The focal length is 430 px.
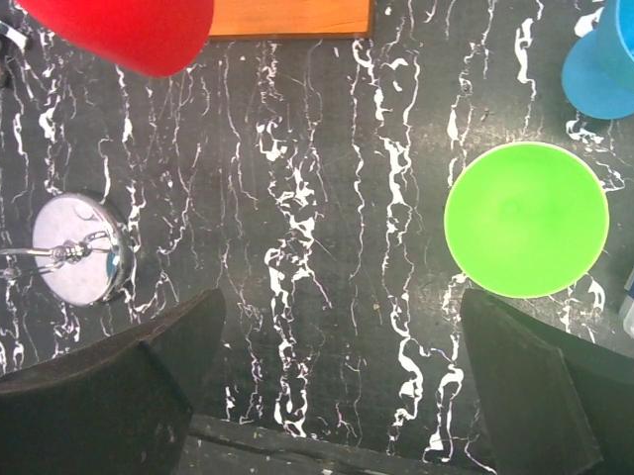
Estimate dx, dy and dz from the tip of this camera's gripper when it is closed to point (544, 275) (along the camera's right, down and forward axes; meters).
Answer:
(0.119, 0.001, 0.071)

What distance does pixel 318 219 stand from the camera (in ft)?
1.455

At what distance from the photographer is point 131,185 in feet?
1.728

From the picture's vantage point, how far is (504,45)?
1.174 ft

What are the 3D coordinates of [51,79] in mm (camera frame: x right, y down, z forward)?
(-326, -194, 550)

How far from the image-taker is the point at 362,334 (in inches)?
17.42

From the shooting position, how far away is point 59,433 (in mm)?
67

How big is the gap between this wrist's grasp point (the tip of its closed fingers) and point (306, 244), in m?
0.303

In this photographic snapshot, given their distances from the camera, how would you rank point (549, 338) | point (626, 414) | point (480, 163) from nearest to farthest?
point (626, 414), point (549, 338), point (480, 163)

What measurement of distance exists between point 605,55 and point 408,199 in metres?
0.204

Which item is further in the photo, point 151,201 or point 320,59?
point 151,201

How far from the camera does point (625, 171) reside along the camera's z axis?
0.336 m

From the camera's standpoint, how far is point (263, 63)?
0.443 metres

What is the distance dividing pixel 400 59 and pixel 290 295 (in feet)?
0.856

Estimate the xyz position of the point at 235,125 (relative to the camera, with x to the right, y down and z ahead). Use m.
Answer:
(-0.086, -0.119, 0.464)

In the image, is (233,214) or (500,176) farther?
(233,214)

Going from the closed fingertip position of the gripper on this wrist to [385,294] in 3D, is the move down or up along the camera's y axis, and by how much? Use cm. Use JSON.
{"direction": "down", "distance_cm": 3.8}

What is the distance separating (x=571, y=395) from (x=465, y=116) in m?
0.345

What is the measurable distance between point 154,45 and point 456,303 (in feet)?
1.056

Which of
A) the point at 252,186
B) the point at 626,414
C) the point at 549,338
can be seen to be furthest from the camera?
the point at 252,186

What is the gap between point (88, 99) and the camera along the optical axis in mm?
533

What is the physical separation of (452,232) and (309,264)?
0.236m

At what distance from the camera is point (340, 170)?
428 mm

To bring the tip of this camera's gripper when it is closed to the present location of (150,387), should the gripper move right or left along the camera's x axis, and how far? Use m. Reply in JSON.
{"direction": "left", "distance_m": 0.039}

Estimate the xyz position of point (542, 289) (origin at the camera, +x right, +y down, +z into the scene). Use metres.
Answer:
(0.121, 0.028, 0.221)

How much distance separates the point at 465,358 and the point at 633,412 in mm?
374

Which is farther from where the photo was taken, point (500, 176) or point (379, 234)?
point (379, 234)
